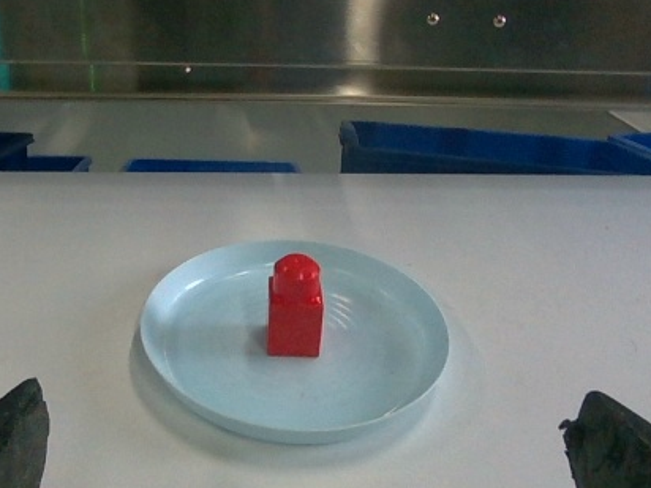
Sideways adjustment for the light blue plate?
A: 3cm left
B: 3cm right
A
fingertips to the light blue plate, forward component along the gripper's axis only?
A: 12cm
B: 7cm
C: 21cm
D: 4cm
C
